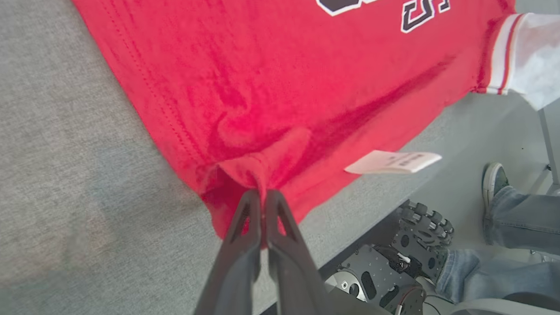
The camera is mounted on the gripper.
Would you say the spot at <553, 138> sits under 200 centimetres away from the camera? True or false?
True
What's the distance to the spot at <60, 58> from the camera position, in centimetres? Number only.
13.0
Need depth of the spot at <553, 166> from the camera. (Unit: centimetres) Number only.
107.6
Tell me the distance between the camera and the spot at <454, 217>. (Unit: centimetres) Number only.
81.1
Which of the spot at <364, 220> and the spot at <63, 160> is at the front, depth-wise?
spot at <63, 160>
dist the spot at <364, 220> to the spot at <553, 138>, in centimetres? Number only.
121.6
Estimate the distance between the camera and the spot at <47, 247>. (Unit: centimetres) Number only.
12.6
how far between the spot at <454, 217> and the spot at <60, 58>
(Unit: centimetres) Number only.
93.8
